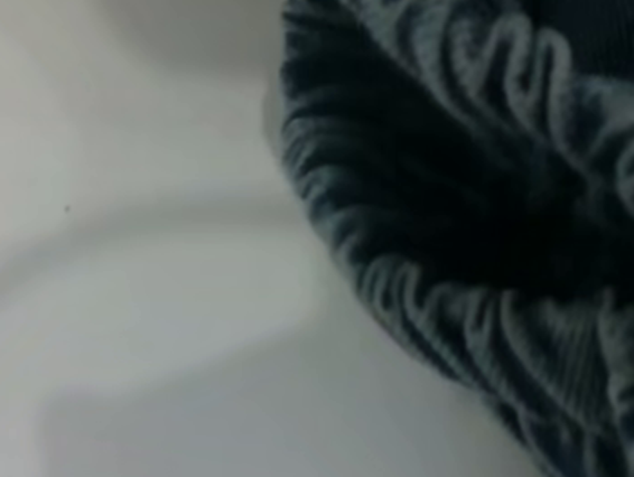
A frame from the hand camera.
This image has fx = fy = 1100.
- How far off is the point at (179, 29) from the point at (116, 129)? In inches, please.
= 0.7
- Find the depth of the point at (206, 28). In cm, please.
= 17.8
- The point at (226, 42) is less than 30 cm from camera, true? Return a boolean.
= true
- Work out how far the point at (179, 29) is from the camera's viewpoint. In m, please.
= 0.178
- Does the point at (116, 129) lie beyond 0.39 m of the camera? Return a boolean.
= false
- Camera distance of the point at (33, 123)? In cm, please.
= 17.8
